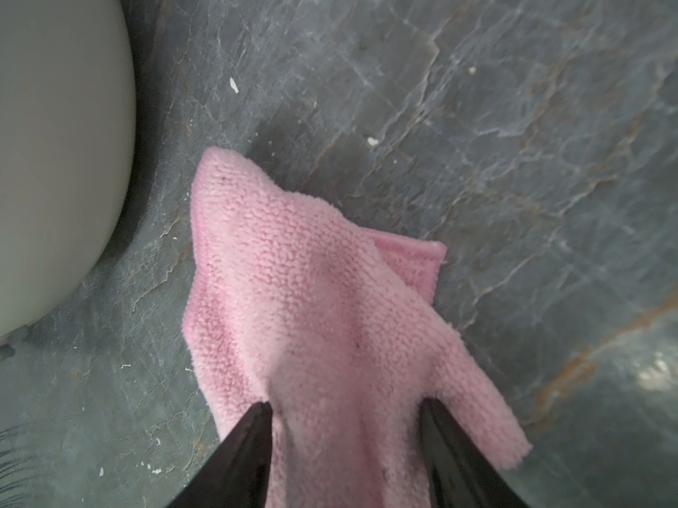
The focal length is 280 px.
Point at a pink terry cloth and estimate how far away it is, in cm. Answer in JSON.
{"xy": [313, 329], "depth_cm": 9.2}
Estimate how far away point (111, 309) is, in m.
0.22
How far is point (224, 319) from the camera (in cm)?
11.4
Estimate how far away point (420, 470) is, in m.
0.09
